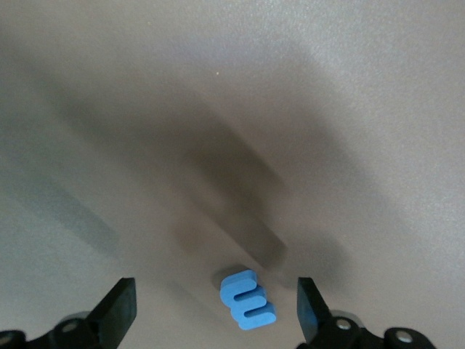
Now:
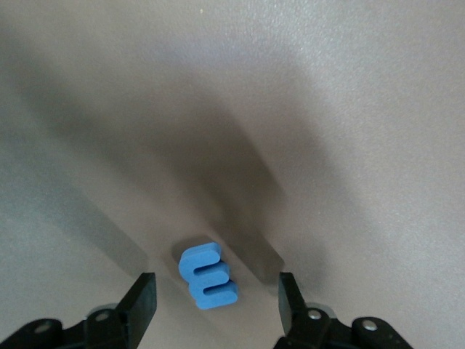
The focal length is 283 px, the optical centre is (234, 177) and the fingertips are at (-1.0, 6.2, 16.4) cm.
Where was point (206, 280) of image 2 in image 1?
[246, 305]
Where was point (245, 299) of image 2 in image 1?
[283, 318]
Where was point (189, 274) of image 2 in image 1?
[230, 300]
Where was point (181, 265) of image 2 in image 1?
[222, 293]
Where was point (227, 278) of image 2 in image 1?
[265, 301]
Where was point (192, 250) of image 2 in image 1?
[231, 279]
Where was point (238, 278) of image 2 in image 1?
[274, 298]
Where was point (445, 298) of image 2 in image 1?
out of view
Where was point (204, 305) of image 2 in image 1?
[246, 326]
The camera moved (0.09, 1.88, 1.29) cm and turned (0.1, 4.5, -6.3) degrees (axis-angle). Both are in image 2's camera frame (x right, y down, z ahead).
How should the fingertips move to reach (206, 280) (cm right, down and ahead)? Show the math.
Match in image 1: (246, 305)
Lens distortion: small
Without the rotation = (246, 305) rotated by (-0.1, -4.5, 6.3) degrees = (210, 305)
Shift in y = 305 - 280 = 25 px
Pixels from centre = 305 - 177 = 128 px
Depth = (focal length * move down - pixels from centre * move ahead) / shift = (283 * 1.88 - 128 * 1.29) / 25 = (532.04 - 165.12) / 25 = 366.92 / 25 = 14.7 cm
Right of the camera = (x - centre x) * depth / focal length = (206 - 234) * 14.7 / 283 = -1.5 cm
Down from the camera = (y - centre y) * depth / focal length = (280 - 177) * 14.7 / 283 = 5.4 cm
Offset = (right, down, depth) - fingertips = (-1.5, 5.4, 14.7) - (-1.0, 6.2, 16.4) = (-0.5, -0.8, -1.7) cm
Between the fingers? yes
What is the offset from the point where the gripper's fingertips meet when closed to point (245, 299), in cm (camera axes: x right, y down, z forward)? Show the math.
Match in image 1: (283, 318)
Lens distortion: small
Without the rotation = (283, 318) rotated by (-0.1, -4.5, 6.3) degrees = (245, 321)
Shift in y = 321 - 299 = 22 px
Pixels from centre = 321 - 177 = 144 px
Depth = (focal length * move down - pixels from centre * move ahead) / shift = (283 * 1.88 - 144 * 1.29) / 22 = (532.04 - 185.76) / 22 = 346.28 / 22 = 15.7 cm
Right of the camera = (x - centre x) * depth / focal length = (245 - 234) * 15.7 / 283 = 0.6 cm
Down from the camera = (y - centre y) * depth / focal length = (299 - 177) * 15.7 / 283 = 6.8 cm
Offset = (right, down, depth) - fingertips = (0.6, 6.8, 15.7) - (-1.0, 6.2, 16.4) = (1.6, 0.6, -0.7) cm
Between the fingers? yes
